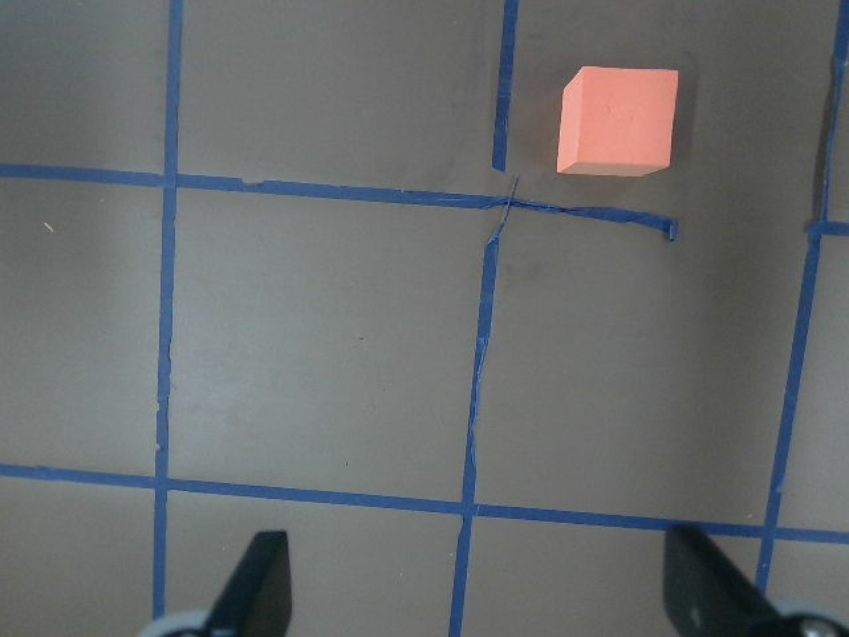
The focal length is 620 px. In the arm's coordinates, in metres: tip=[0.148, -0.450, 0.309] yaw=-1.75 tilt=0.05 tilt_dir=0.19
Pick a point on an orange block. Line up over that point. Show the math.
Orange block: at (617, 113)
Going straight down, the gripper lands at: (454, 372)
Error right in the picture ~ 0.106 m
Error up in the picture ~ 0.175 m
Picture right, in the arm's axes = (cos(yaw), sin(yaw)) = (cos(-1.75), sin(-1.75)) = (-0.178, -0.984)
Picture up, in the arm's axes = (-sin(yaw), cos(yaw)) = (0.984, -0.178)
Move = error right * picture right + error up * picture up = 0.106 * (-0.178, -0.984) + 0.175 * (0.984, -0.178) = (0.153, -0.135) m
Goal = tip + move = (0.148, -0.450) + (0.153, -0.135) = (0.301, -0.585) m
Length of the move = sqrt(0.153**2 + (-0.135)**2) = 0.204 m
Lined up before moving (within 0.02 m)? 0.204 >= 0.02, so no
